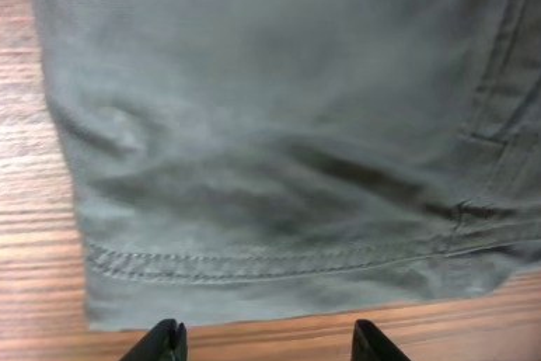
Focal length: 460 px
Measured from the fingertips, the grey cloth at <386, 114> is 10.2 cm away.
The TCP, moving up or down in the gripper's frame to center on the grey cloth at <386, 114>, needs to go 2.1 cm up.
